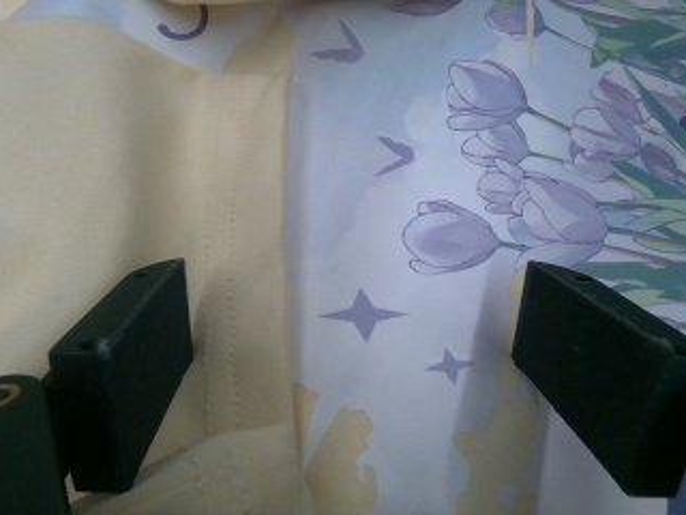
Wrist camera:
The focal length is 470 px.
What's the distance to the shirt at x=20, y=162 from the camera position? No need to be exact. -> 9 cm
Give the depth of pixel x=423, y=67 relative to the camera. No need to be exact. -> 14 cm
Between the shirt at x=20, y=162 and pixel x=648, y=142, what's the distance? No need to be exact. -> 16 cm
